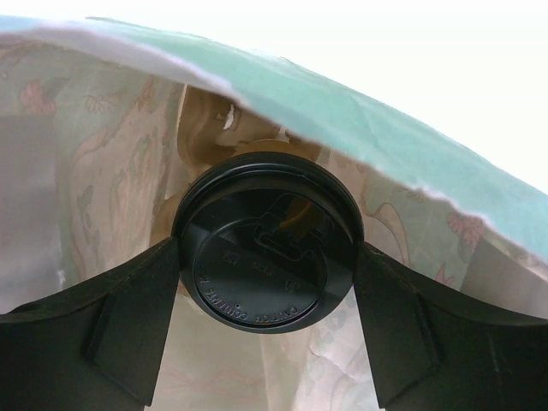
The camera's distance to the surface at (430, 308) comes out to 8 centimetres.
Of the surface at (360, 64) and the surface at (326, 243), the camera is farther from the surface at (360, 64).
Between the surface at (301, 321) and the surface at (59, 310), the greater distance from the camera belongs to the surface at (301, 321).
In this image, the depth of the surface at (485, 81) is roughly 28 centimetres.
